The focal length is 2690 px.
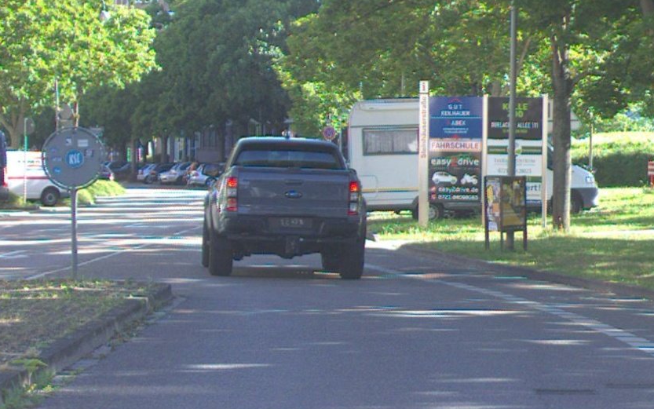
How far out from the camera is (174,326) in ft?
73.9

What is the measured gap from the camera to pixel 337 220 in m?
33.7

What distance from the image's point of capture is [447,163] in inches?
2274

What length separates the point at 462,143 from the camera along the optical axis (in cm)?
5748

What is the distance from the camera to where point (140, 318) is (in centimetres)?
2304

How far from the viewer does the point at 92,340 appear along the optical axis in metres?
19.6

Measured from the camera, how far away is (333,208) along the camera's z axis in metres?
33.7

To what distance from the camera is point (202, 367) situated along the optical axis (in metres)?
19.0

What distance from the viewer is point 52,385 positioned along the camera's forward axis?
16.4 m
